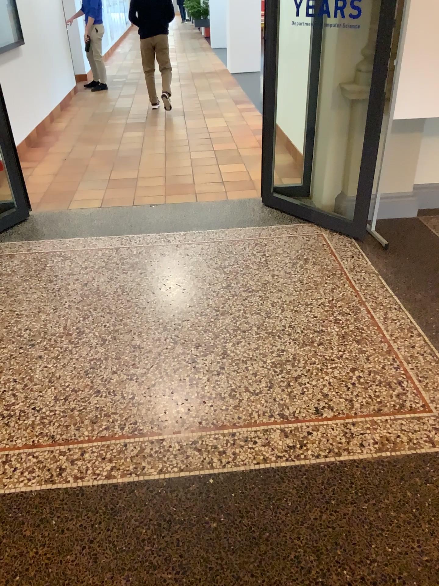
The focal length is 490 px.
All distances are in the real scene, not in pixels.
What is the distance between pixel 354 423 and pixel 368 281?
1107 mm

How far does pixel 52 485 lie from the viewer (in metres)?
1.66

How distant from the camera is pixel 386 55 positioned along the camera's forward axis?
8.57 ft

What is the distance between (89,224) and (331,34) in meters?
2.05

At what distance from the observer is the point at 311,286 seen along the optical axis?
274cm

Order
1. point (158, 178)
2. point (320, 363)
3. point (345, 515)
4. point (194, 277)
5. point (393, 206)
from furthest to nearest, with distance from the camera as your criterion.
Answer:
1. point (158, 178)
2. point (393, 206)
3. point (194, 277)
4. point (320, 363)
5. point (345, 515)

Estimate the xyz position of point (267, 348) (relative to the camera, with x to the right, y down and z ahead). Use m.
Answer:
(0.23, 0.29, 2.28)

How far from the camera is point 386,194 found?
3.44 meters

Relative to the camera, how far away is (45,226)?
3545mm

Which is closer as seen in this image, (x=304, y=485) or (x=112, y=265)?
(x=304, y=485)

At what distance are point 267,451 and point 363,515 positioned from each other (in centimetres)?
38

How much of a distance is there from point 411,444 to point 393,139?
2.21 m

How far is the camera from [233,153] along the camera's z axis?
4898 millimetres

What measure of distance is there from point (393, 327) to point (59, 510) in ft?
5.48

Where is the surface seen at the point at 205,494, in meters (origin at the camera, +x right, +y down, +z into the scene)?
(-0.04, 0.69, 1.61)

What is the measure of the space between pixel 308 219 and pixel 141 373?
1847mm

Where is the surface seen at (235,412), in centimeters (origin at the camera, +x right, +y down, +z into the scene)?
(7, 50, 194)

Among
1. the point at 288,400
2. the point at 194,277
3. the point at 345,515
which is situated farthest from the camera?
the point at 194,277

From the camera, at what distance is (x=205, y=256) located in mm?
3084

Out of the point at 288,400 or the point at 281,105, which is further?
the point at 281,105

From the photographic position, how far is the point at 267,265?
116 inches

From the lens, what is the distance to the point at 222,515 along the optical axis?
154 centimetres

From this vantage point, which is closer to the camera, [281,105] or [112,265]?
[112,265]
